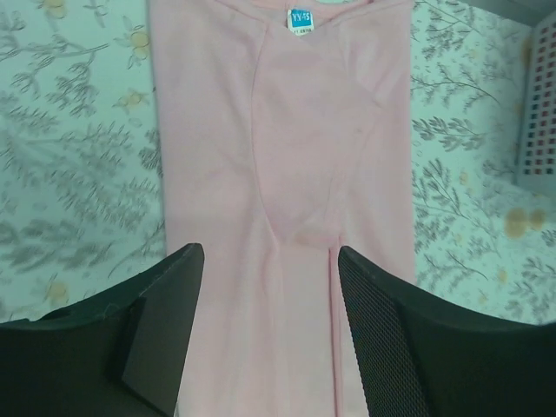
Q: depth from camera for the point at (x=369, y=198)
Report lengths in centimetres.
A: 33.5
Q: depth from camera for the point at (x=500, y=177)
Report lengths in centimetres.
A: 39.9
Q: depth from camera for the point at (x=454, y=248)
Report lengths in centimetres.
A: 38.2
